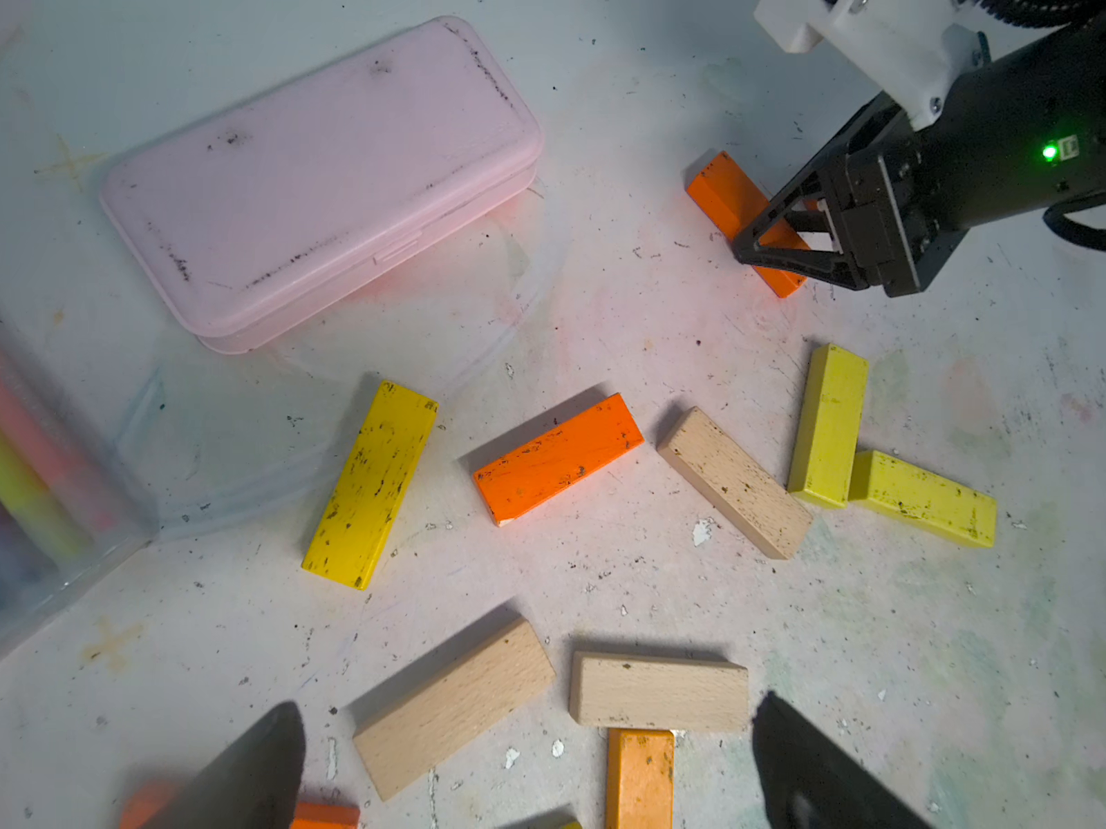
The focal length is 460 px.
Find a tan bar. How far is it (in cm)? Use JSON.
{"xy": [453, 707], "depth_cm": 20.8}
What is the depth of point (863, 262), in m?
0.208
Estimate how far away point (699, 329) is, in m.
0.278
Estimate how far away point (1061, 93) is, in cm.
15.3
